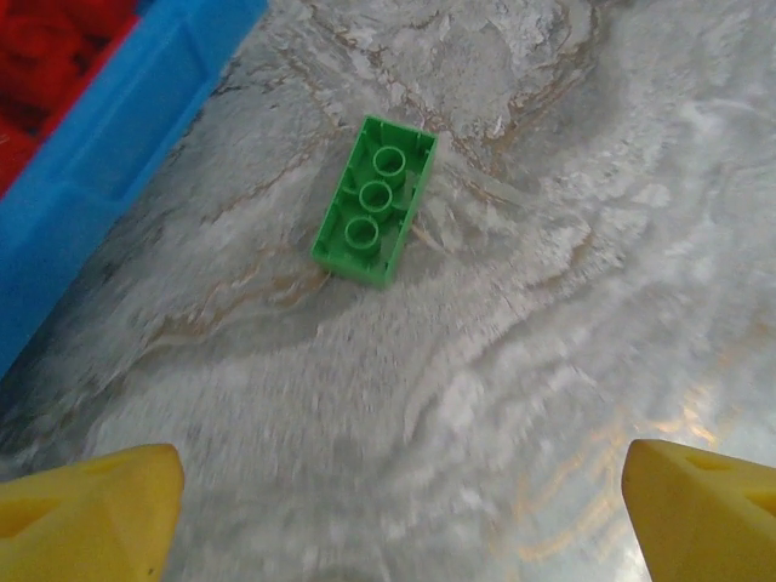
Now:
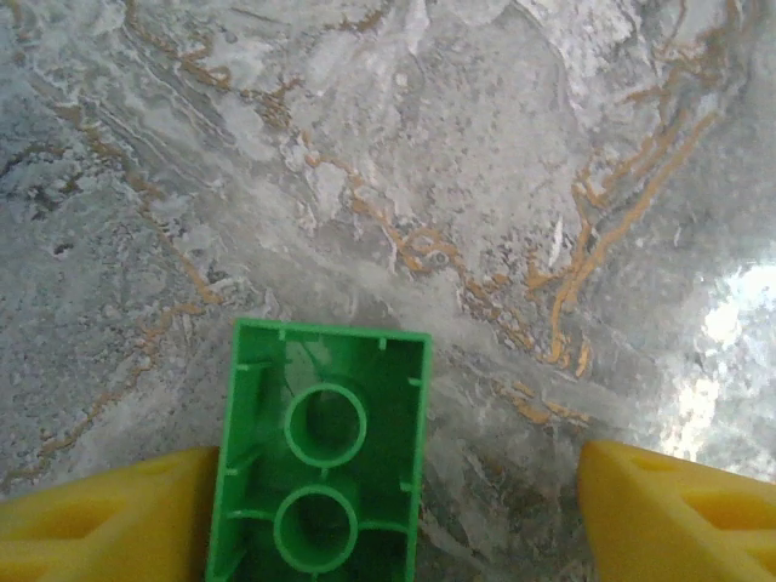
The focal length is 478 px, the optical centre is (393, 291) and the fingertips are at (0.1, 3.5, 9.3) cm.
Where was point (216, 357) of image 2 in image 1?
[338, 157]
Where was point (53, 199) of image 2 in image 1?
[272, 86]
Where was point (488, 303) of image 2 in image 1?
[463, 147]
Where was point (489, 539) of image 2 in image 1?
[453, 245]
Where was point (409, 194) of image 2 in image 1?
[432, 98]
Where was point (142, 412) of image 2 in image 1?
[302, 176]
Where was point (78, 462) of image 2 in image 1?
[271, 194]
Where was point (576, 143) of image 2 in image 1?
[512, 84]
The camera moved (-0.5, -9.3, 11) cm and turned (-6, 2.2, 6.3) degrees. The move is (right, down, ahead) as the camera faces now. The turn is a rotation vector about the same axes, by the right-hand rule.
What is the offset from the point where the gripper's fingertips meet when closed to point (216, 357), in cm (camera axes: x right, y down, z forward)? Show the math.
Match in image 1: (338, 157)
Lens distortion: small
Corrected for the turn = (338, 157) rotated by (6, -2.2, -6.3) degrees = (299, 109)
Parallax in y = 109 - 357 = -248 px
Pixels from centre = 109 - 291 = -182 px
Depth = (focal length · move down - pixels from centre · move ahead) / parallax = (478 · (-9.3) - (-182) · 11) / (-248) = (-4445.4 - (-2002)) / (-248) = -2443.4 / (-248) = 9.9 cm
Right of the camera = (x - centre x) · depth / focal length = (216 - 393) · 9.9 / 478 = -3.7 cm
Down from the camera = (y - centre y) · depth / focal length = (357 - 291) · 9.9 / 478 = 1.4 cm
Offset = (right, down, depth) - fingertips = (-3.7, 1.4, 9.9) - (0.1, 3.5, 9.3) = (-3.8, -2.1, 0.6) cm
Is that point where the fingertips would close? maybe
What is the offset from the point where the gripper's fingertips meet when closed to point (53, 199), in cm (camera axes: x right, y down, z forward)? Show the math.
Match in image 1: (272, 86)
Lens distortion: small
Corrected for the turn = (272, 86) rotated by (6, -2.2, -6.3) degrees = (219, 38)
Parallax in x = 219 - 53 = 166 px
Pixels from centre = 219 - 393 = -174 px
Depth = (focal length · move right - pixels from centre · move ahead) / parallax = (478 · (-0.5) - (-174) · 11) / 166 = (-239 - (-1914)) / 166 = 1675 / 166 = 10.1 cm
Right of the camera = (x - centre x) · depth / focal length = (53 - 393) · 10.1 / 478 = -7.2 cm
Down from the camera = (y - centre y) · depth / focal length = (199 - 291) · 10.1 / 478 = -1.9 cm
Offset = (right, down, depth) - fingertips = (-7.2, -1.9, 10.1) - (0.1, 3.5, 9.3) = (-7.3, -5.4, 0.8) cm
Is that point where the fingertips would close? no
